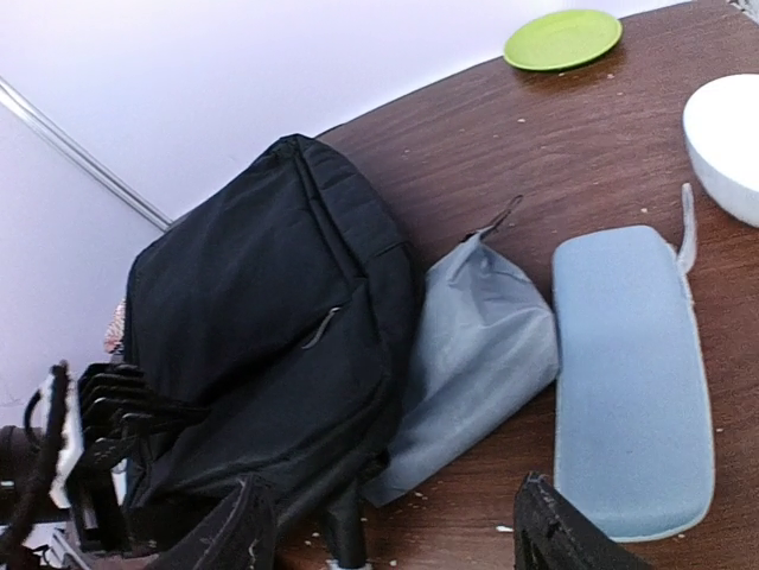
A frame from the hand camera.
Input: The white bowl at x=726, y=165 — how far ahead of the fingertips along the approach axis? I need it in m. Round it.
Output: roughly 0.11m
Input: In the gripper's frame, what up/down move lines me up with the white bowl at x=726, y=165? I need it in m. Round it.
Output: up by 0.08m
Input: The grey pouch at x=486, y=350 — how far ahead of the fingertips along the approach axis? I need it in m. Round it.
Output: roughly 0.11m
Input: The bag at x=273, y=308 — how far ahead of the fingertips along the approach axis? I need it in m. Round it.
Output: roughly 0.19m
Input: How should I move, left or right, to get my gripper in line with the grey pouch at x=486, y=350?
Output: right
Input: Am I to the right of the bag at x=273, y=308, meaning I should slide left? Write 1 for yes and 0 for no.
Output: 1
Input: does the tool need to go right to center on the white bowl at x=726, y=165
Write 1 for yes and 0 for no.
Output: 1
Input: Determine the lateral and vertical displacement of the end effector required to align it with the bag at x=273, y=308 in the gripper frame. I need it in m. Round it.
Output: left by 0.08m and down by 0.04m
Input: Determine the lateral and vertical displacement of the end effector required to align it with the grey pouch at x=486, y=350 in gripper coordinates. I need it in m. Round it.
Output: right by 0.05m and down by 0.03m
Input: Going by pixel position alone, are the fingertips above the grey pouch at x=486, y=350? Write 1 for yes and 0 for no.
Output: 0
